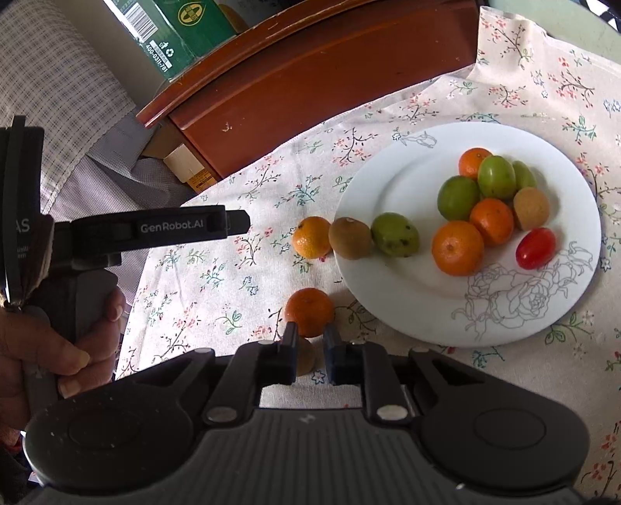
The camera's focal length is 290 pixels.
**To tow the orange at pixel (458,246) farther from the kiwi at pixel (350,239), which way should the robot drag it, left or right?**
right

**Putting the kiwi into the spot the red tomato at pixel (535,249) currently occupies means moving it which way in the image, left or right?**
right

**Is the red tomato at pixel (535,249) more or less of a hazard to an arm working on the right side of the view than to one on the left?**
more

**Which vertical edge of the frame is the closest one to the orange at pixel (458,246), left or right?**
right

